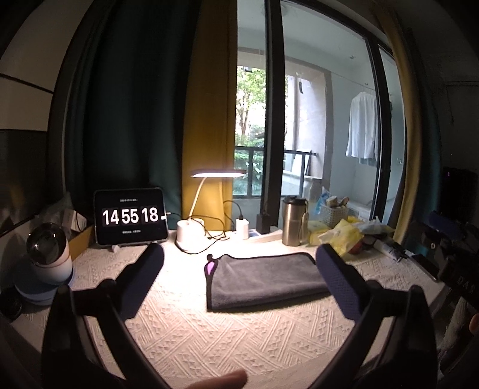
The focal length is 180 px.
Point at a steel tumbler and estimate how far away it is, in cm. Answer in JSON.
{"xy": [293, 221], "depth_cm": 56.8}
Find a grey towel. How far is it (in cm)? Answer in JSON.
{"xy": [263, 278], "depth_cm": 40.3}
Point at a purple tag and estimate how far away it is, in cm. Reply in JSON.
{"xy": [210, 267], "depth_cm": 45.4}
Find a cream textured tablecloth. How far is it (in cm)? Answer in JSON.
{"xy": [233, 334], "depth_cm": 24.8}
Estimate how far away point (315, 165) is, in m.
2.432
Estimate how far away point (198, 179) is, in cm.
57.6
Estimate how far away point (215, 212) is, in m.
0.618
